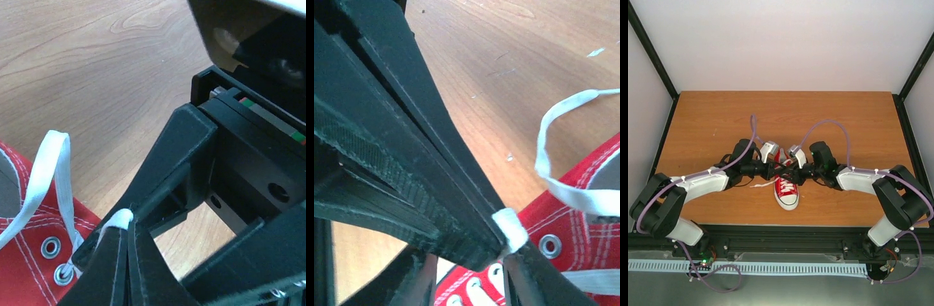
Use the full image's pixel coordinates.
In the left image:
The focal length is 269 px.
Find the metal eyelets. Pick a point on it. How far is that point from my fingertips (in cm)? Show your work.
Where the fingertips would meet: pixel (128, 239), depth ≈ 9.5 cm
Metal eyelets: pixel (52, 246), depth ≈ 12.8 cm
Ahead = object depth - fingertip depth = 12.8 - 9.5 = 3.3 cm
Right of the fingertips ≈ -3.6 cm
Down from the fingertips ≈ 1.5 cm
Distance = sqrt(ahead^2 + right^2 + down^2) = sqrt(3.3^2 + (-3.6)^2 + 1.5^2) = 5.1 cm
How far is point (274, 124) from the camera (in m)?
0.10
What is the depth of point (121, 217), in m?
0.09
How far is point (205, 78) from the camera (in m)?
0.12
